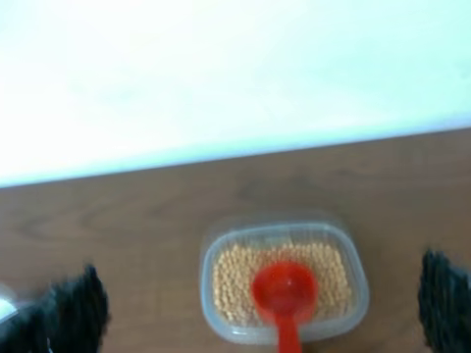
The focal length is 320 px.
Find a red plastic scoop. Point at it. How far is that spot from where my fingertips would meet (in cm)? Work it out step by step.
Where the fingertips would meet: at (251, 291), depth ≈ 9.5 cm
Red plastic scoop: at (285, 289), depth ≈ 31.5 cm
Ahead = object depth - fingertip depth = 31.5 - 9.5 = 22.0 cm
Right of the fingertips ≈ 3.3 cm
Down from the fingertips ≈ 7.9 cm
Distance = √(ahead² + right² + down²) = √(22.0² + 3.3² + 7.9²) = 23.6 cm
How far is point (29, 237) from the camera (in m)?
0.465
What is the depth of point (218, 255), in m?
0.345
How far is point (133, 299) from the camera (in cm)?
38.3
